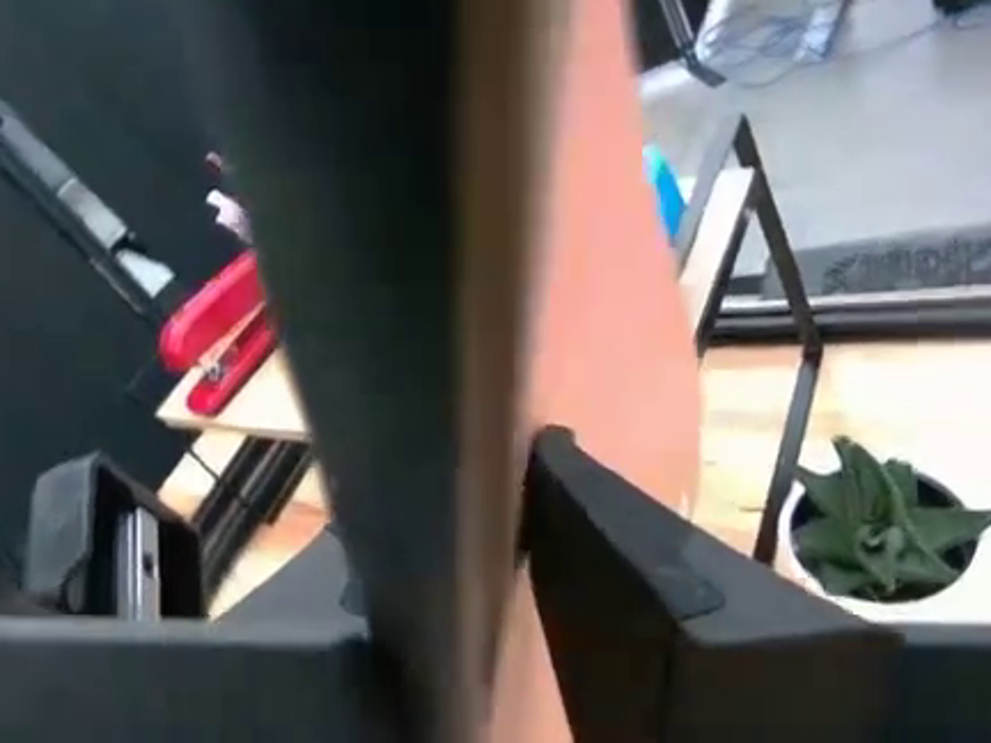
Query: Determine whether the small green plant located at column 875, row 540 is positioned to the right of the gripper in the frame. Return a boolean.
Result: True
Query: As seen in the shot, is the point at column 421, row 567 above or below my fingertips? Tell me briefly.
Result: In the shot, the point at column 421, row 567 is below the fingertips.
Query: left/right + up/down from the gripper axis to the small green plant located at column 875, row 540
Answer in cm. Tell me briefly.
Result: Go 17.5 cm to the right and 12.3 cm down.
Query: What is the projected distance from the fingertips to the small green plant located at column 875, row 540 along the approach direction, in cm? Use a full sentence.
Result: The forward offset of the small green plant located at column 875, row 540 from the gripper's fingertips along the gripper's axis is 14.9 cm.
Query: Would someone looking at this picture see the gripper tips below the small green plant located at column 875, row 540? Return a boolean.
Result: False.
